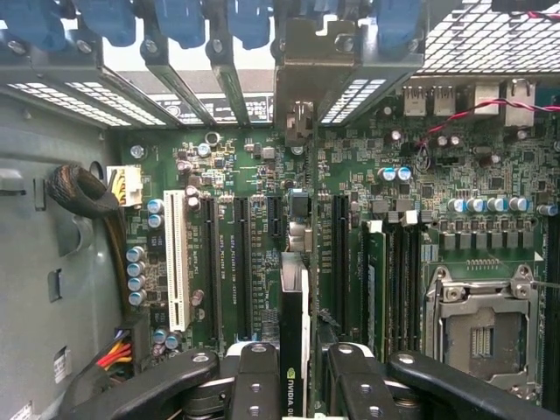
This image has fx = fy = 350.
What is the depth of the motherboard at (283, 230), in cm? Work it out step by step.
Actual span ≈ 27.6 cm
Endpoints: (126, 214), (547, 259)
Apparent span = √((547 - 126)² + (259 - 214)²) = 423 px
Depth = focal length × actual span / apparent span = 350 × 27.6 / 423 = 22.8 cm
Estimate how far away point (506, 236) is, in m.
0.22
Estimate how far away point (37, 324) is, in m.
0.15
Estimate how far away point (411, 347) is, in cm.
22.4
